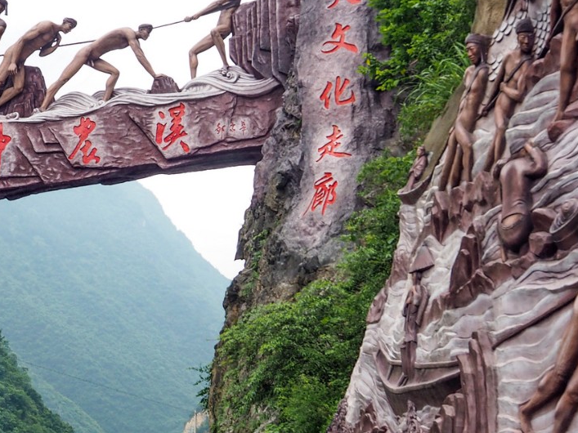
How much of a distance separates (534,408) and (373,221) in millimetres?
6274

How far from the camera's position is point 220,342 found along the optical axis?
16967 millimetres

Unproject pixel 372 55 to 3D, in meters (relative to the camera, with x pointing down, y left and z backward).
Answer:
(-2.43, -1.25, -15.66)

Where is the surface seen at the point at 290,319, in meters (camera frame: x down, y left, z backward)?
(1.28, -0.01, -13.15)

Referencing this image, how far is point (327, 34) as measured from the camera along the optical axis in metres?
16.2

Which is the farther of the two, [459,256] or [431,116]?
[431,116]

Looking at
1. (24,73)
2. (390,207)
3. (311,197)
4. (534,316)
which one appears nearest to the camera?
(534,316)

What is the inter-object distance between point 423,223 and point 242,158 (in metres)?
9.56

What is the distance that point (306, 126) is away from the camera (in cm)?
1598

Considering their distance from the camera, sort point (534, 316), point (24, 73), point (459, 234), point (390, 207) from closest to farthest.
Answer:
point (534, 316) → point (459, 234) → point (390, 207) → point (24, 73)

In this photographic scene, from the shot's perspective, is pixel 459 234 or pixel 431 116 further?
pixel 431 116

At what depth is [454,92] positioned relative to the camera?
979 cm

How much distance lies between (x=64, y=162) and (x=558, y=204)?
1368 cm

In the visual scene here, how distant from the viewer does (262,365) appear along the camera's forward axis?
1329 cm

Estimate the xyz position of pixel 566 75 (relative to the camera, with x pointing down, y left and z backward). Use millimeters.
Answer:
(-979, -1909, -7265)

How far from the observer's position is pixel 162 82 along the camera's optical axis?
18.9m

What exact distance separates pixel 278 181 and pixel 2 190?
21.4 feet

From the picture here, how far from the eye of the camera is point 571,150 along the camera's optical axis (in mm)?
7115

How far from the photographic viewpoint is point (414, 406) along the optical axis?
335 inches

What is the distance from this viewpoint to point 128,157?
18.7 metres

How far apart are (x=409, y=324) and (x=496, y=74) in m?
2.19

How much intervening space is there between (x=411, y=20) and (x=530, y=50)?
7.42 m

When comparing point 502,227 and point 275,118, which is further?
point 275,118
